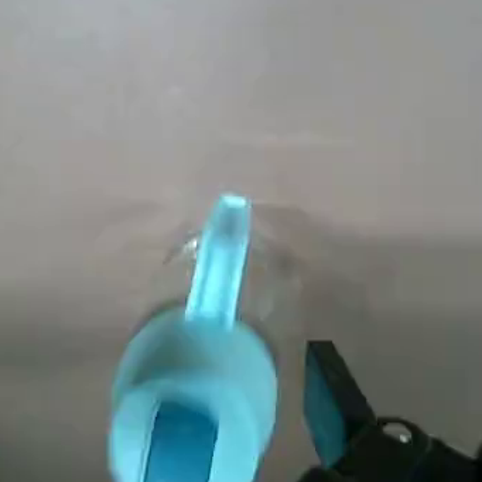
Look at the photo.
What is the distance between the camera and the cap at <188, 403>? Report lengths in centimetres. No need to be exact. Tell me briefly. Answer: Roughly 18cm from the viewpoint.
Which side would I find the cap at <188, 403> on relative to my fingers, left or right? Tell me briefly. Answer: Right, as far as I can tell.
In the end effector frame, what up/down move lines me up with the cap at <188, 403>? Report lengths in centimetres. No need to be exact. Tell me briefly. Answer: 3cm down.
